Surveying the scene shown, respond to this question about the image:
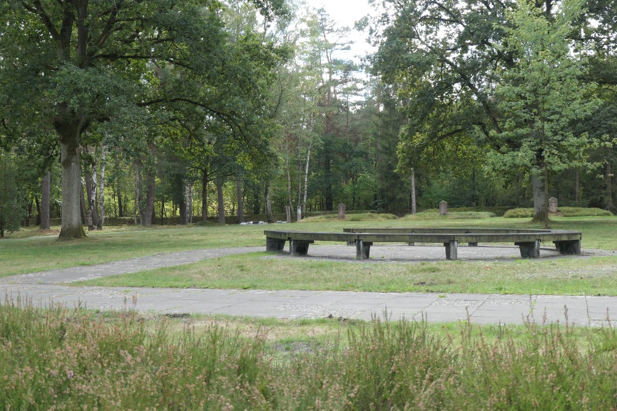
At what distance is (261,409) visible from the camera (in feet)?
8.59

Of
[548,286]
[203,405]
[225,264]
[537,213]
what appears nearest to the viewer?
[203,405]

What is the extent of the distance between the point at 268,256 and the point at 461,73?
18951mm

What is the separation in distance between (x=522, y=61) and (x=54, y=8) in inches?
728

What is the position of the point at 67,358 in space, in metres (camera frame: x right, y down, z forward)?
(-1.45, 0.93, 3.29)

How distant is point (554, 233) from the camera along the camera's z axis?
39.6 ft

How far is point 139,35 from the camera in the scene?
22.5 meters

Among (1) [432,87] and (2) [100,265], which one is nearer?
(2) [100,265]

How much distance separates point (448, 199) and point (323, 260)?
53062 millimetres

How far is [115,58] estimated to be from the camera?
72.8ft

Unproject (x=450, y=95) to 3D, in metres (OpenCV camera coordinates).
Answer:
(7.77, -6.00, 29.80)

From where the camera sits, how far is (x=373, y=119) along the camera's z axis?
2367 inches

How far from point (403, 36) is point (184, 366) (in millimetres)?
27854

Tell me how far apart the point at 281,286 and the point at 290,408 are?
19.7ft

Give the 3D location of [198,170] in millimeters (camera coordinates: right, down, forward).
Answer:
(-8888, -2838, 44031)

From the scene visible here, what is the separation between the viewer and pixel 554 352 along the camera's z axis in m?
3.04

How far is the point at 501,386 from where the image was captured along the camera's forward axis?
2.71 m

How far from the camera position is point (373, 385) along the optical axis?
2.90 meters

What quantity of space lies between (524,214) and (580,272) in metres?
35.6

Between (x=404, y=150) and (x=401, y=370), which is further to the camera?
(x=404, y=150)

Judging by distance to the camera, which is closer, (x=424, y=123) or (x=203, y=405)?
(x=203, y=405)

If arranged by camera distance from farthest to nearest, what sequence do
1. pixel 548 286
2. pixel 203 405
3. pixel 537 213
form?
pixel 537 213
pixel 548 286
pixel 203 405

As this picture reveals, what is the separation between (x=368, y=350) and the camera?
126 inches
